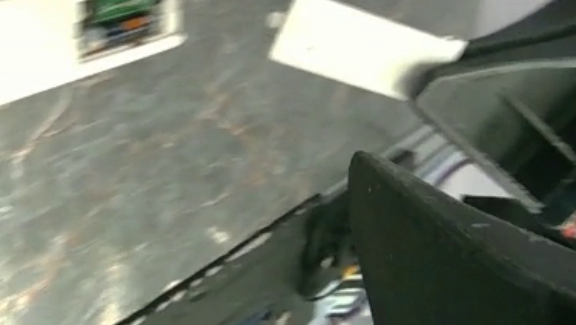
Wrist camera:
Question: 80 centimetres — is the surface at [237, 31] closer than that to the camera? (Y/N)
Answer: Y

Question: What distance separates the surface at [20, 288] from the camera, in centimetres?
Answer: 26.5 centimetres

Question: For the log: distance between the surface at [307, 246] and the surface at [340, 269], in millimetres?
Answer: 55 millimetres

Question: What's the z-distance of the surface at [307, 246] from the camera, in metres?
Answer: 0.503 metres

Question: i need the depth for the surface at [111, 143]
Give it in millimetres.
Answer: 286 millimetres

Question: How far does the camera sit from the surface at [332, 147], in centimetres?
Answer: 50.5 centimetres

